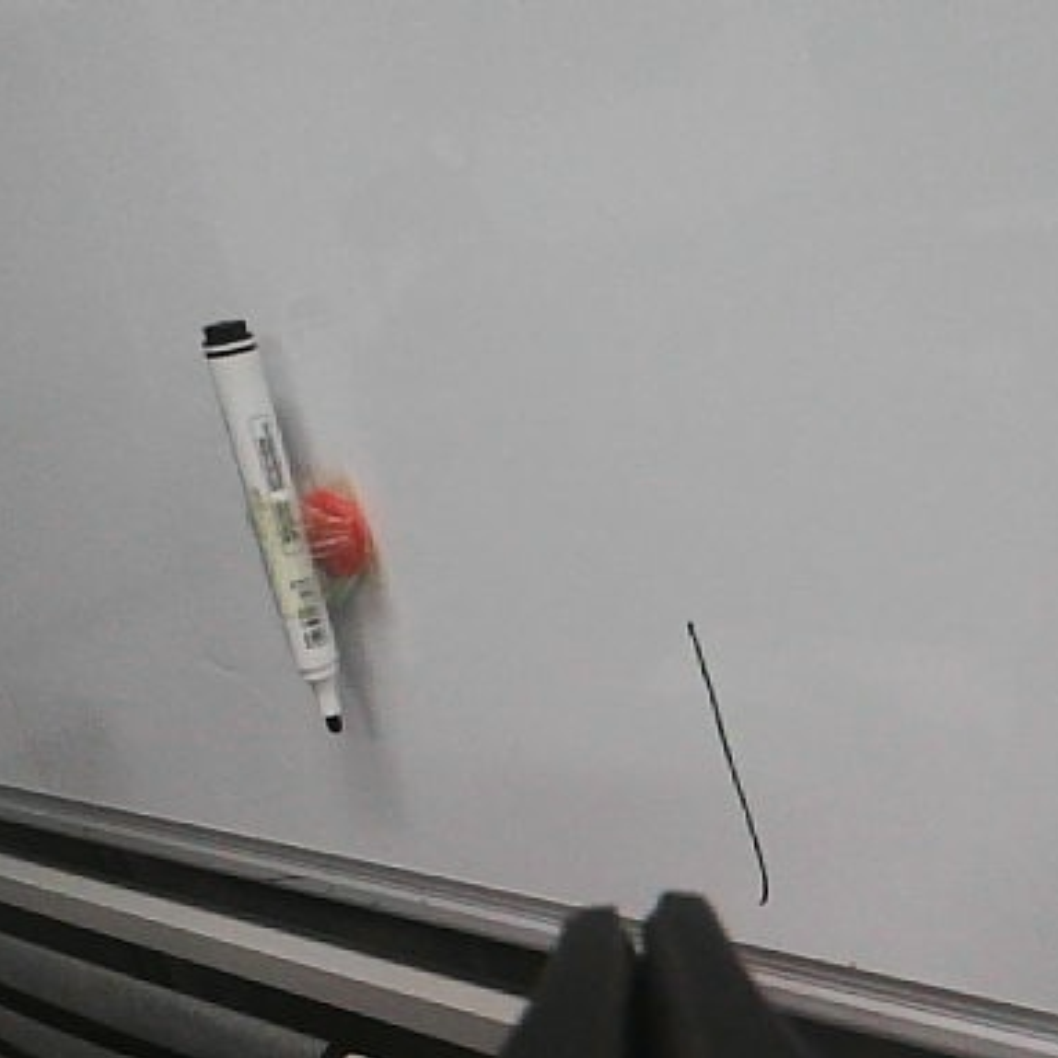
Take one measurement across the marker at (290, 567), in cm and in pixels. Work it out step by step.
True size ≈ 13.7 cm
Endpoints: (223, 321), (336, 731)
Size in the image = √((336 − 223)² + (731 − 321)²) = 425 px
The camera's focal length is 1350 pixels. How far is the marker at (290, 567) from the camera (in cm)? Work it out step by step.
Distance = focal length × true size / size in the image = 1350 × 13.7 / 425 = 43.5 cm
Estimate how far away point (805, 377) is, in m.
0.33
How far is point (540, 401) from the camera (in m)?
0.37
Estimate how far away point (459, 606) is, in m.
0.42
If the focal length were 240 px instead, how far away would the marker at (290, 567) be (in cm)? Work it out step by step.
Distance = focal length × true size / size in the image = 240 × 13.7 / 425 = 7.7 cm
